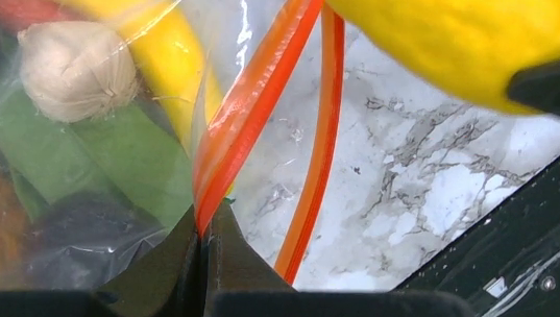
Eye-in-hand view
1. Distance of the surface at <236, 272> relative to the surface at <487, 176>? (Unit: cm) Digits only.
31.6
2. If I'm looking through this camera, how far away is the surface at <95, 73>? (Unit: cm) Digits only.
21.3
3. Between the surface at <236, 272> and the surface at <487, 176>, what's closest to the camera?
surface at <236, 272>
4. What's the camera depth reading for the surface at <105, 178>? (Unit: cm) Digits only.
23.6
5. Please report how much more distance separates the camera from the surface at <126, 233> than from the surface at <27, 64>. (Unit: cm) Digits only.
3.7
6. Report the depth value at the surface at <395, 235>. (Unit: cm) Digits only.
34.0
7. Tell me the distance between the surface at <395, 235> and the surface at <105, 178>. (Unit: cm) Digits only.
21.0
